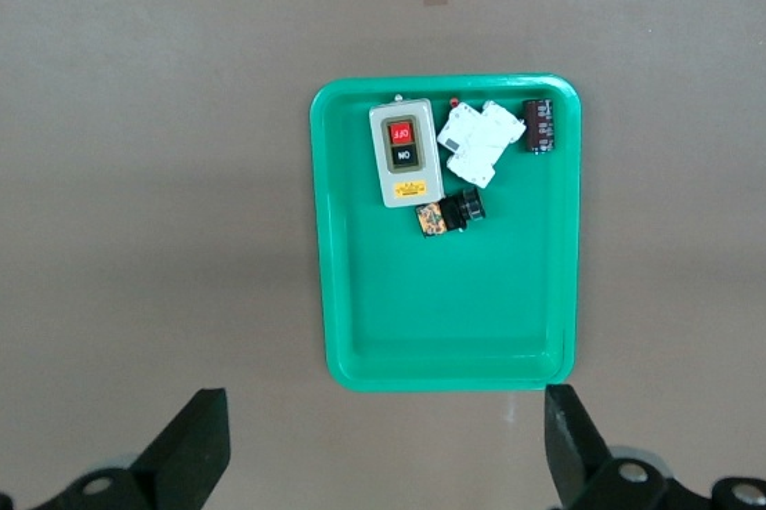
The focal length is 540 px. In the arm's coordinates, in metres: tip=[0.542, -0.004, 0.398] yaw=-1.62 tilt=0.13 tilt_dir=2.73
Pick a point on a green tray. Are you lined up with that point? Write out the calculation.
Green tray: pixel (339, 314)
Where the gripper would land: (429, 181)
Offset right in the picture: about -0.099 m
Offset up in the picture: about -0.146 m
Picture right, in the arm's axes = (cos(yaw), sin(yaw)) = (cos(-1.62), sin(-1.62)) = (-0.049, -0.999)
Picture up, in the arm's axes = (-sin(yaw), cos(yaw)) = (0.999, -0.049)
Move = offset right * picture right + offset up * picture up = -0.099 * (-0.049, -0.999) + (-0.146) * (0.999, -0.049) = (-0.141, 0.106) m
Target = tip + move = (0.542, -0.004) + (-0.141, 0.106) = (0.401, 0.102) m
Length of the move = sqrt((-0.141)^2 + 0.106^2) = 0.176 m
Lined up (within 0.02 m)? 0.176 >= 0.02, so no
